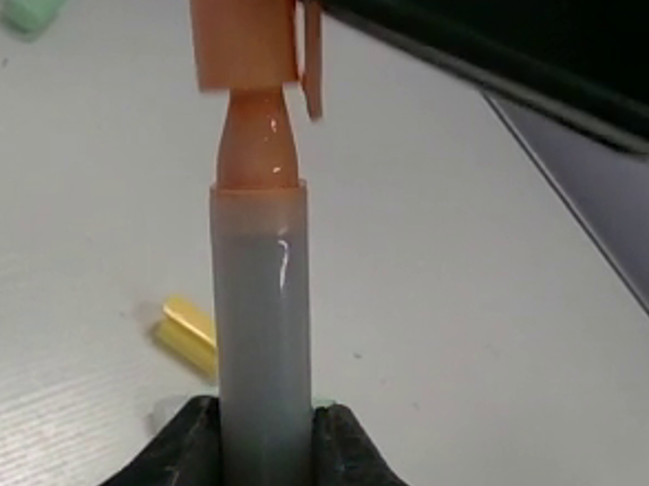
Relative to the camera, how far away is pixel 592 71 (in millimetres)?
111

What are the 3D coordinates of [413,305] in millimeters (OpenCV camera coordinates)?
(56, 40, 543)

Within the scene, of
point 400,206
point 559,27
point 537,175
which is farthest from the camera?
point 537,175

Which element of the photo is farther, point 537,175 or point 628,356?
point 537,175

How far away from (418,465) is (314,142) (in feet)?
0.756

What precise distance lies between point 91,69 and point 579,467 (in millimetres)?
384

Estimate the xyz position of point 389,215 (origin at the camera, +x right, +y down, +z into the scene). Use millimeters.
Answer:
(43, -18, 585)

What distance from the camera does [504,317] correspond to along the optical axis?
0.586 meters

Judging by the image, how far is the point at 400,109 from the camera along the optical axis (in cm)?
66.9

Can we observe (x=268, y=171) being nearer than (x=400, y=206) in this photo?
Yes

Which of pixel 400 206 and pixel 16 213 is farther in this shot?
pixel 400 206

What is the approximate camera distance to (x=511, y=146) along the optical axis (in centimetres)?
73.0

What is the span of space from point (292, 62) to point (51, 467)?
0.933 ft

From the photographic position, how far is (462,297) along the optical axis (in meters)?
0.575

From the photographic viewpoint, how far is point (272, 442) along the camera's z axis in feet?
0.405

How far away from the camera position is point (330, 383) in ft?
1.534

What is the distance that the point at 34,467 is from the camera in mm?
351

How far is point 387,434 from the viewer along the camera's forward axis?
1.534 feet

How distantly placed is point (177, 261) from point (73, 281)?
62 millimetres

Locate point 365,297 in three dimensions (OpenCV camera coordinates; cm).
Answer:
(2.4, 3.3, 52.3)

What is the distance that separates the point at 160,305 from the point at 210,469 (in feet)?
1.111

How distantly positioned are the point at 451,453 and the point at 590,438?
0.419 feet

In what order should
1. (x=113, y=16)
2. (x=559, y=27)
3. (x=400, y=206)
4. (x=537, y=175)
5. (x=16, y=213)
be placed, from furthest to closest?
(x=537, y=175) > (x=400, y=206) > (x=113, y=16) > (x=16, y=213) > (x=559, y=27)
